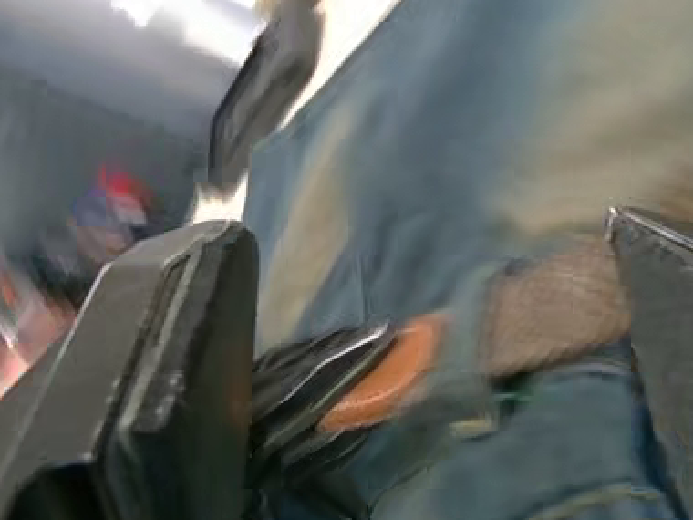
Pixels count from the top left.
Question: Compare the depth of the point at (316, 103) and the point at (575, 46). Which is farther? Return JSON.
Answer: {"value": "point at (316, 103)"}

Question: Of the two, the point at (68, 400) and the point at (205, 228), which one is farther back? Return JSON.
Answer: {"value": "point at (205, 228)"}

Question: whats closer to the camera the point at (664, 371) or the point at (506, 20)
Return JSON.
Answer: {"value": "point at (664, 371)"}

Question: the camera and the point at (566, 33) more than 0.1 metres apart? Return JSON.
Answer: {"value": true}

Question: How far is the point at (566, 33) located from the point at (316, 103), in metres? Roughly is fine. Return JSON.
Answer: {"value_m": 0.29}

